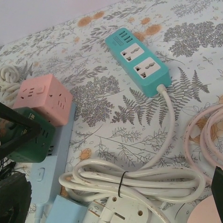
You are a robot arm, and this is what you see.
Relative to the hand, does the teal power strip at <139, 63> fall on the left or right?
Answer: Easy: right.
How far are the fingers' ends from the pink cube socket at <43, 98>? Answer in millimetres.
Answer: 219 millimetres from the fingertips.
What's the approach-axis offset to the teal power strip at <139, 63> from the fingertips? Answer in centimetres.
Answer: That'd be 25.9 centimetres.
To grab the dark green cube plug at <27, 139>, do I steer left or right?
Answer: For the dark green cube plug at <27, 139>, it's left.
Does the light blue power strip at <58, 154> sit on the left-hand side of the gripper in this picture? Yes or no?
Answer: Yes.
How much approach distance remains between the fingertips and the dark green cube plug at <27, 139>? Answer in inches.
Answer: I'd say 4.9 inches.
